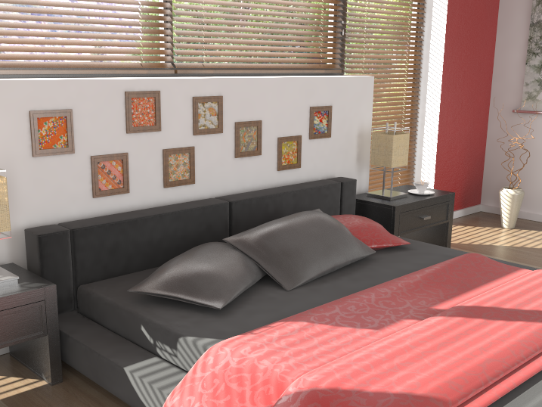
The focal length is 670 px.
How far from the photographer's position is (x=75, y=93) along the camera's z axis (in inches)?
120

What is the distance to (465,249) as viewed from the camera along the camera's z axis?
4.82 meters

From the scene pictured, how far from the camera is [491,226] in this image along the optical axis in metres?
5.51

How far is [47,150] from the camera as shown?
298cm

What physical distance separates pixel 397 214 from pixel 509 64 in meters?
2.31

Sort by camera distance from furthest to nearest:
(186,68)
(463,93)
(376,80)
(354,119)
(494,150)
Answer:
(494,150) → (463,93) → (376,80) → (354,119) → (186,68)

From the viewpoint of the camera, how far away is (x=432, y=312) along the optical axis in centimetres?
264

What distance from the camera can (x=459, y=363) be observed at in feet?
6.98

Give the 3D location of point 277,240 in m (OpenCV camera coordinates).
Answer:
(0.03, 0.17, 3.10)

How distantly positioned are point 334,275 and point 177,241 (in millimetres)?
806

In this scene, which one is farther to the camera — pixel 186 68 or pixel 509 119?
pixel 509 119

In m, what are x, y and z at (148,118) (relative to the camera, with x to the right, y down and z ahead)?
(-0.61, -0.42, 3.34)

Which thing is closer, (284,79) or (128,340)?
(128,340)

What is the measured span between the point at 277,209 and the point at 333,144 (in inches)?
30.6

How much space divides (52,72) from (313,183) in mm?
1642

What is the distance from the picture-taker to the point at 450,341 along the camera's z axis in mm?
2305

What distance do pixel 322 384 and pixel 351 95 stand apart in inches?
109

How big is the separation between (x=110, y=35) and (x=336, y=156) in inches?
65.4

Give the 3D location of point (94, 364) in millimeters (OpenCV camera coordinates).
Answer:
(-690, 626, 2581)

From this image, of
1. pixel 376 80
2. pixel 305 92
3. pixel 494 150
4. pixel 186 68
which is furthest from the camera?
pixel 494 150

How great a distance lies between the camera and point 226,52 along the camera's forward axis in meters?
4.00

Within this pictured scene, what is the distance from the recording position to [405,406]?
1855 mm

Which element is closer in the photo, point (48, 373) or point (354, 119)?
point (48, 373)
